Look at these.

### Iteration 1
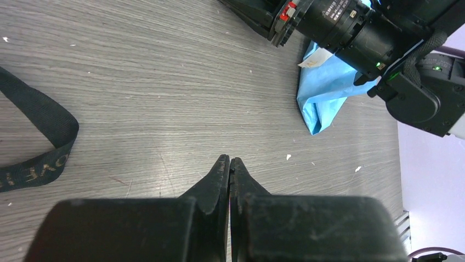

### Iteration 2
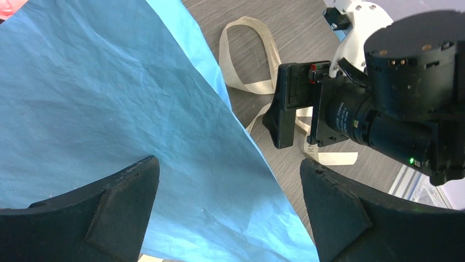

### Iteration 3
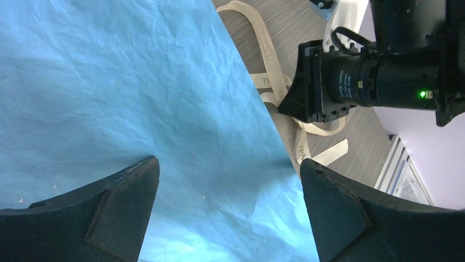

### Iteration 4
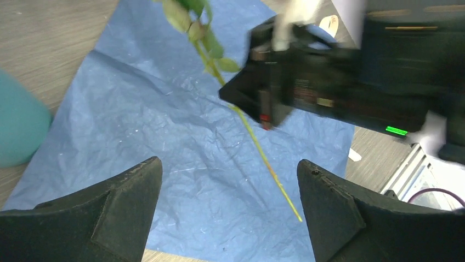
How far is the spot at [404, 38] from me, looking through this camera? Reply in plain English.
Looks like 11.7 cm.

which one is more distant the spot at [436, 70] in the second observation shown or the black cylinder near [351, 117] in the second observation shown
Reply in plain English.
The black cylinder near [351, 117] in the second observation shown sits farther back.

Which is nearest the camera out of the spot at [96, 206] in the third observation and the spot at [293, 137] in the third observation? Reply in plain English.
The nearer one is the spot at [96, 206] in the third observation.

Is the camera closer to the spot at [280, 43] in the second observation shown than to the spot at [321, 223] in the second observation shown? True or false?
false

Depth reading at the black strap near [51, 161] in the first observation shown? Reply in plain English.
The depth is 14.8 cm.

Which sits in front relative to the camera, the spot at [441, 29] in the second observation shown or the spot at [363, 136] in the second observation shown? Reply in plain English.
The spot at [441, 29] in the second observation shown is nearer.

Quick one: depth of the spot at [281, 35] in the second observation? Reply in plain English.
About 41.5 cm.

